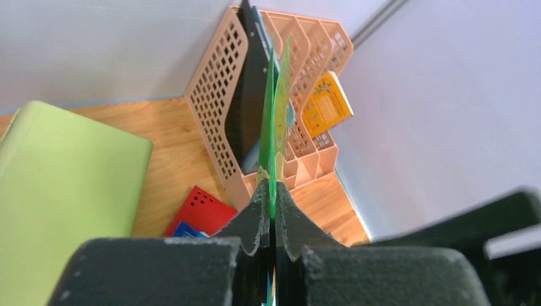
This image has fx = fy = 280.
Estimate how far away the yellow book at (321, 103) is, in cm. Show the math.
Real size ≈ 12.2 cm
Edge pixels: (302, 113), (343, 93)
Apparent size = √((343 − 302)² + (113 − 93)²) = 46 px
Depth = focal length × real size ÷ apparent size = 280 × 12.2 ÷ 46 = 74.3 cm
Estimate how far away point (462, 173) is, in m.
0.676
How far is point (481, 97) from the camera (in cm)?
61.5
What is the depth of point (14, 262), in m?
0.260
